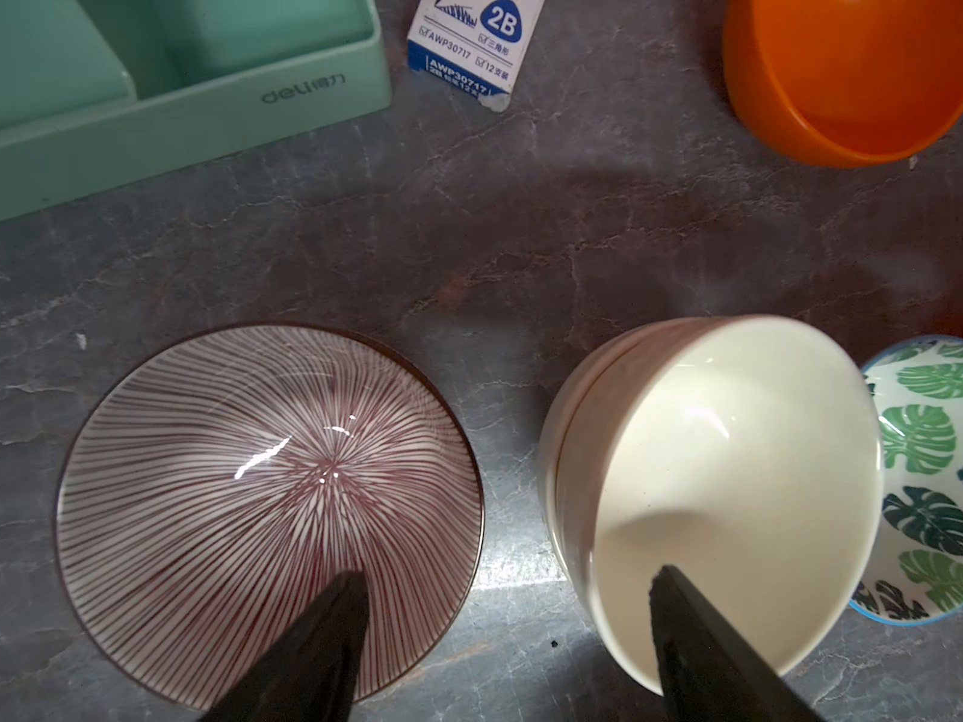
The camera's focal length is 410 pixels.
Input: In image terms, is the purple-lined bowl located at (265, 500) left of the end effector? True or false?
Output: True
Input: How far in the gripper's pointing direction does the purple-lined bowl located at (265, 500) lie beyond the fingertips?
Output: About 53mm
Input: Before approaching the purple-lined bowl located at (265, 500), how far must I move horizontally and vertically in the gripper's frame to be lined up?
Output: Left: 92mm and down: 27mm
